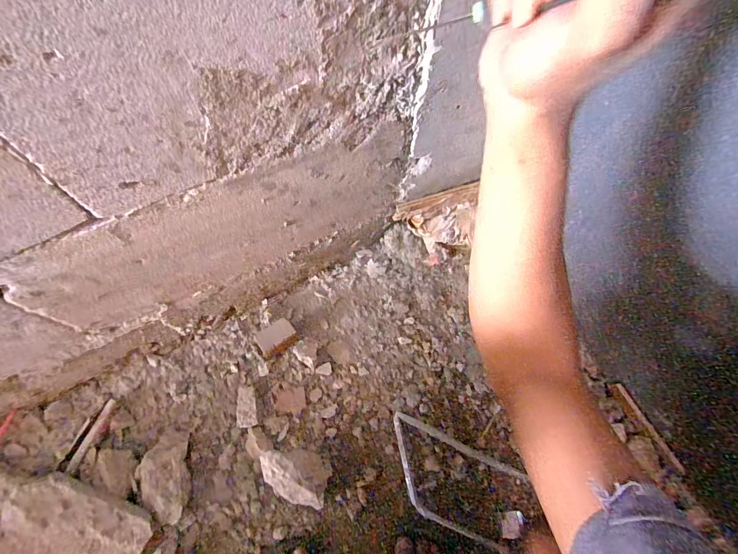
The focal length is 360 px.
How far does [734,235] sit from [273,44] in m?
0.478

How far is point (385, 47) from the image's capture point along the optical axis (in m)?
0.333

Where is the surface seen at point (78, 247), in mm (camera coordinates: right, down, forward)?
(-277, -28, 348)

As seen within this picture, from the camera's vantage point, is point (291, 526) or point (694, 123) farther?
point (291, 526)

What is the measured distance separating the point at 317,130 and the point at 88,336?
407mm

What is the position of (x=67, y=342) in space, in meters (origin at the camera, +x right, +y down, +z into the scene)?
(-0.388, 0.084, 0.469)

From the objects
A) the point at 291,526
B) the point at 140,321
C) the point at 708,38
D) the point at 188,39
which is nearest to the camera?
the point at 188,39

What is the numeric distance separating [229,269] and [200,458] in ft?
1.063

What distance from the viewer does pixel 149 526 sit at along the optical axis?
507mm

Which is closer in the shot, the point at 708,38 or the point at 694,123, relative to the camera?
the point at 708,38

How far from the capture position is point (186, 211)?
377mm

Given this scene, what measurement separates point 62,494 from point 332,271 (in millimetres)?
511

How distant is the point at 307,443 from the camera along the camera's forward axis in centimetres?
61.5

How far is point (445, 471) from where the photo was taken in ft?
1.993

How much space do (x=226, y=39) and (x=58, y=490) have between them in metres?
0.614

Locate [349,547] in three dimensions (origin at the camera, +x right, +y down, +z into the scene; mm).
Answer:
(-29, 412, 555)

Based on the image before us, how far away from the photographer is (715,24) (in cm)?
31.6

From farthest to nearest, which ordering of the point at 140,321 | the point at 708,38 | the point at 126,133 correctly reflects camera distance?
the point at 140,321
the point at 708,38
the point at 126,133

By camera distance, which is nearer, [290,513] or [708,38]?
[708,38]

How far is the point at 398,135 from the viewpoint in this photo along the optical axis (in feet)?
1.452

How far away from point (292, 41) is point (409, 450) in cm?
59.4

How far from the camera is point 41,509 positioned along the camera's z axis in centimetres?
48.8

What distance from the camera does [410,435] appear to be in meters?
0.624
